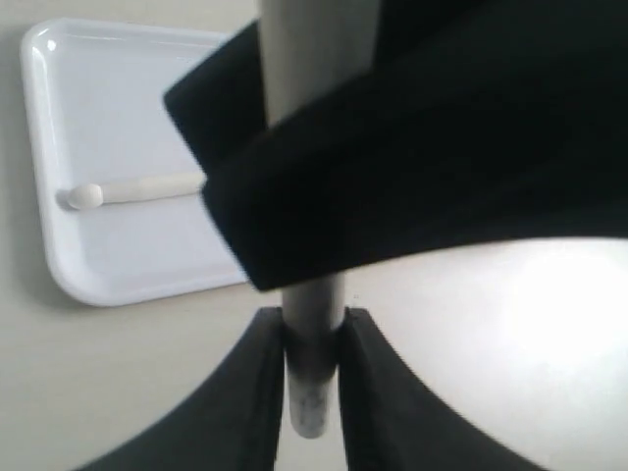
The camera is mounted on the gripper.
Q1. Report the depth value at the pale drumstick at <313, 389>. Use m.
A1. 0.11 metres.

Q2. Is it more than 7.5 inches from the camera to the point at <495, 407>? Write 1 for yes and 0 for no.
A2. 1

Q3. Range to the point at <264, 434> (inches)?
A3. 3 inches.

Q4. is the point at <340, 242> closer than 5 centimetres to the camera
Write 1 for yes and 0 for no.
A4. 0

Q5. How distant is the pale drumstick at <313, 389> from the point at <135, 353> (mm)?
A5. 188 millimetres.

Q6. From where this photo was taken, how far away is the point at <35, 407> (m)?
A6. 0.24 metres.

